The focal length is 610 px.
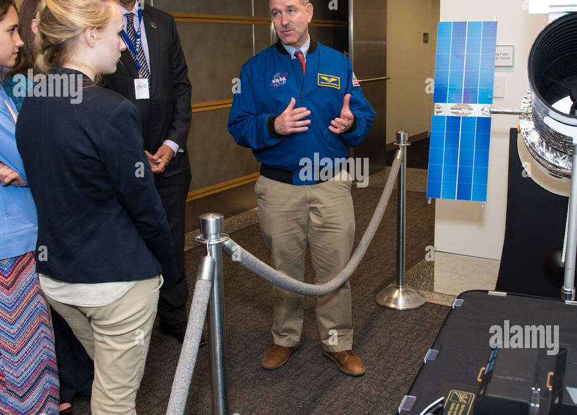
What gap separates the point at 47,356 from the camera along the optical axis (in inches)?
77.8

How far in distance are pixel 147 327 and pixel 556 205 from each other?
1.75m

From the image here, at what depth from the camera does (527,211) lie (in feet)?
8.33

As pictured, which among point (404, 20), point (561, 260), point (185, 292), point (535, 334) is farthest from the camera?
point (404, 20)

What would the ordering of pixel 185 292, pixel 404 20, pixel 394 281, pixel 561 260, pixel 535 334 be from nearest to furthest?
1. pixel 535 334
2. pixel 561 260
3. pixel 185 292
4. pixel 394 281
5. pixel 404 20

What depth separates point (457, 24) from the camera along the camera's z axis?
230 centimetres

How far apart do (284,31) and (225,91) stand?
9.04 ft

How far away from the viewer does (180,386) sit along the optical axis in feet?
4.34

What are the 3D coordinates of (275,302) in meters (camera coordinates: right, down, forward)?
(-0.06, 0.42, 2.75)

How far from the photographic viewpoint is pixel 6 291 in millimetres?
1843

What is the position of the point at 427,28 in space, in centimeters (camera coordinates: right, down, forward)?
(216, -278, 938)

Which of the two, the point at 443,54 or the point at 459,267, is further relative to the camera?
the point at 459,267

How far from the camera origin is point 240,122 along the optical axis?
2553 millimetres

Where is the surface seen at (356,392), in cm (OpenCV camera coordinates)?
(28, 76, 252)

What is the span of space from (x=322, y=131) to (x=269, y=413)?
113 centimetres

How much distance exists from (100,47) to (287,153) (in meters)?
1.07

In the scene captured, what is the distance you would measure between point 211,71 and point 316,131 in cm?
272

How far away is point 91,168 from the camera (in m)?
1.50

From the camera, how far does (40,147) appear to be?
1.51 metres

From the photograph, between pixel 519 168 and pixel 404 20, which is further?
pixel 404 20

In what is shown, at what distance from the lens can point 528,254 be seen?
2516 mm

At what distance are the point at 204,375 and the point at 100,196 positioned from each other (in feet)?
4.61

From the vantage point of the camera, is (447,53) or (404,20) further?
(404,20)
